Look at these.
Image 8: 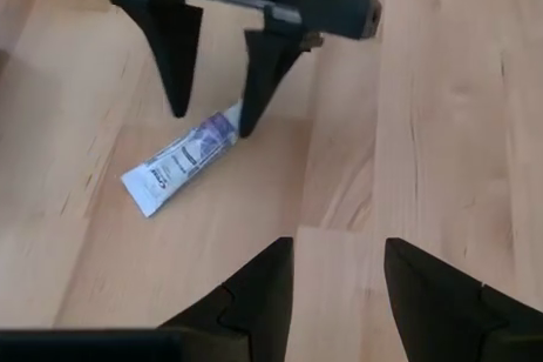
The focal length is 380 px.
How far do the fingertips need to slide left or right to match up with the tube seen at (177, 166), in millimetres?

From here, 95 millimeters left.

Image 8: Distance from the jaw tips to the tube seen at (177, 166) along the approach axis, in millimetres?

Looks like 142 millimeters.

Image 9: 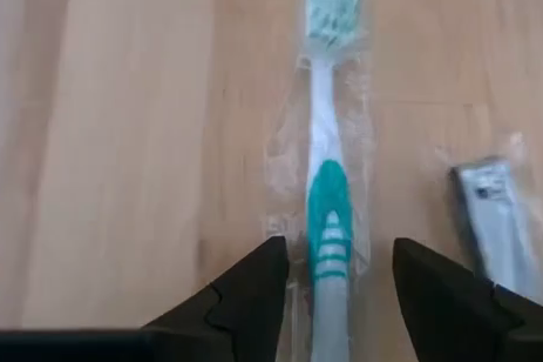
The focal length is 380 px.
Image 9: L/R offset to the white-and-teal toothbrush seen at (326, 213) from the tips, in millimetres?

About 5 millimeters left.

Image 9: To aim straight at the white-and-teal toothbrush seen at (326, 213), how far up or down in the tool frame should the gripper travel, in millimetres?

15 millimeters up.

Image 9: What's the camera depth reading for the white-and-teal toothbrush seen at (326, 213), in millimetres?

About 103 millimeters.

